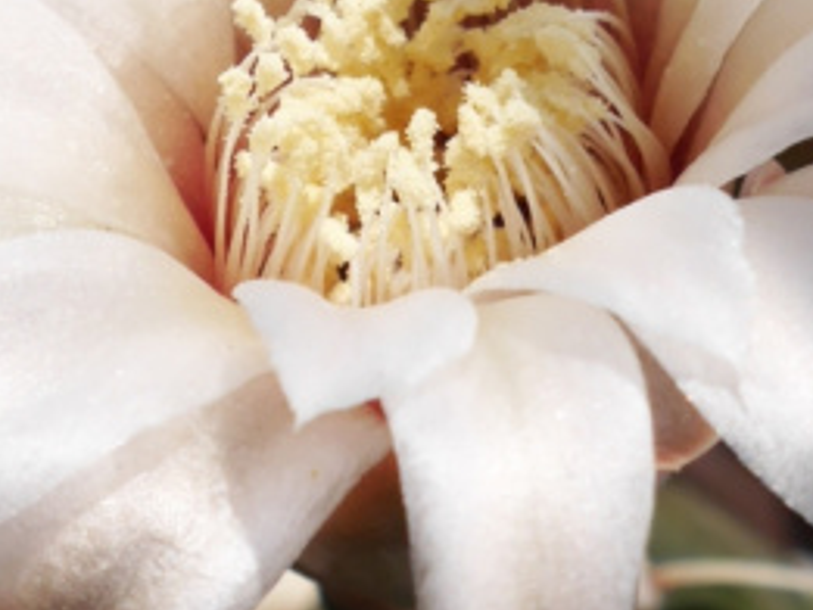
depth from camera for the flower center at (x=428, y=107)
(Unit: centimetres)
about 13.2 centimetres
